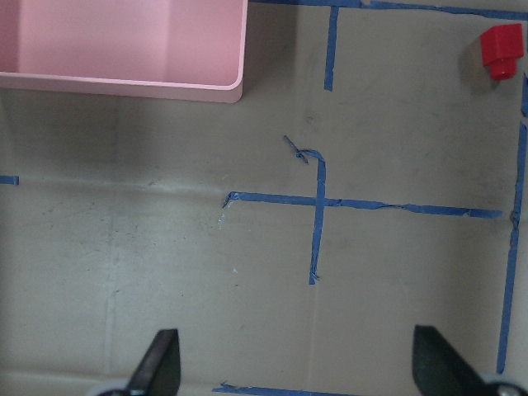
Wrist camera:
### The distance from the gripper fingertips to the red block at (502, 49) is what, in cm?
43.2

